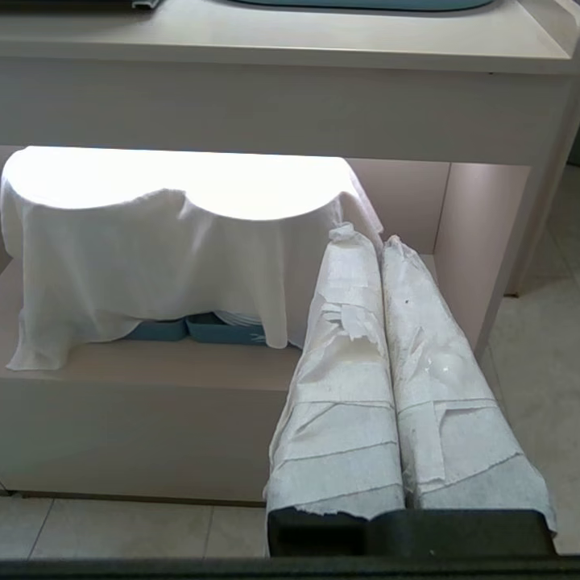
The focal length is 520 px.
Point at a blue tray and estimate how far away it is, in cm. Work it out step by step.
Position in the image: (163, 331)
Edges: (129, 333), (187, 329)
Size in the image = sqrt((187 - 129)^2 + (333 - 329)^2) = 58 px
Actual size: about 9.5 cm
Depth = focal length * actual size / size in the image = 520 * 9.5 / 58 = 85.2 cm
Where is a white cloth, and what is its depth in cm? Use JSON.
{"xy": [156, 234], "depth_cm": 75.5}
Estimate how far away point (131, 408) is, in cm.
85.8
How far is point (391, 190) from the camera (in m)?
0.988
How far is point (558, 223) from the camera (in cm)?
183.0
